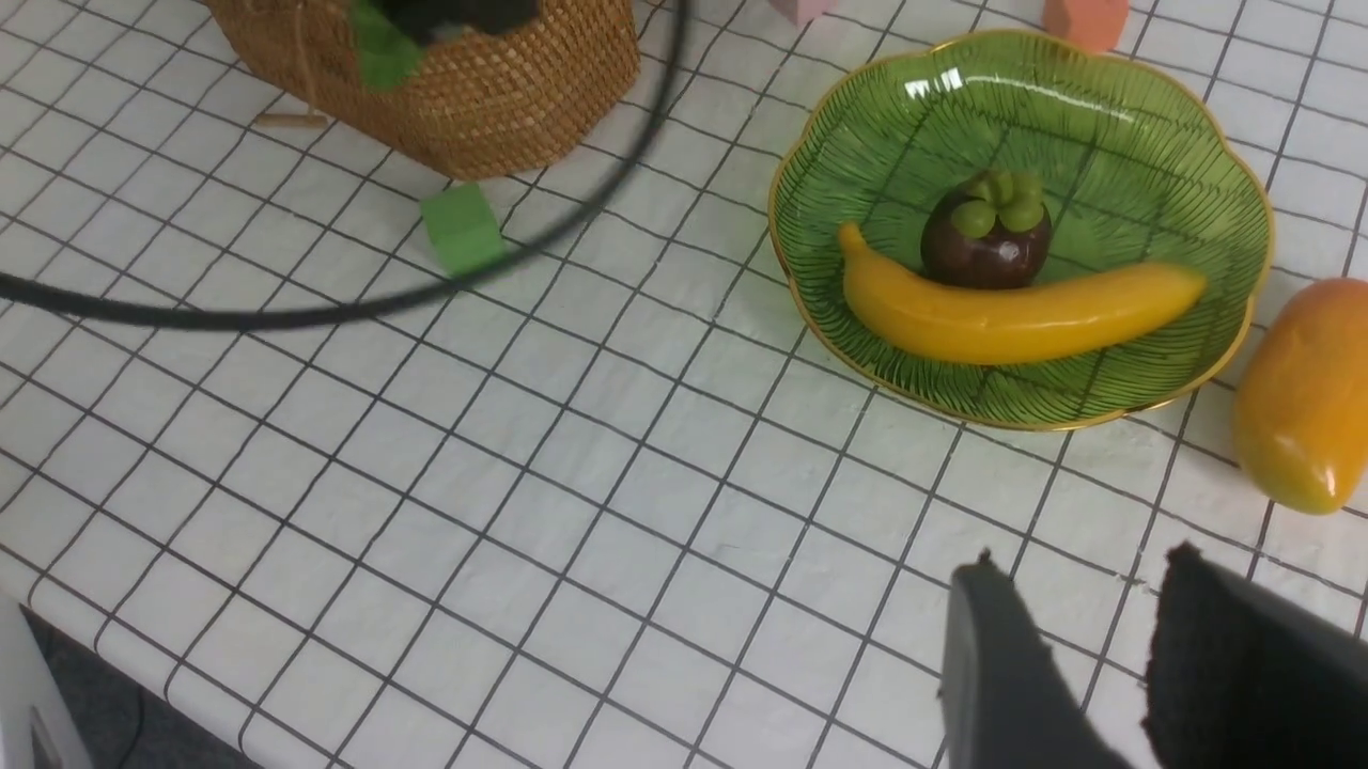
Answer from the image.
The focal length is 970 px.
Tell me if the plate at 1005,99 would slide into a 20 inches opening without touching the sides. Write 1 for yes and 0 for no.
1
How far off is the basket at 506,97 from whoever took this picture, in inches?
20.9 inches, roughly.
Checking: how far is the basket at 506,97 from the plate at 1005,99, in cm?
Close to 28.5 centimeters.
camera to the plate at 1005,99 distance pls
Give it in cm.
Around 56.5 centimeters.
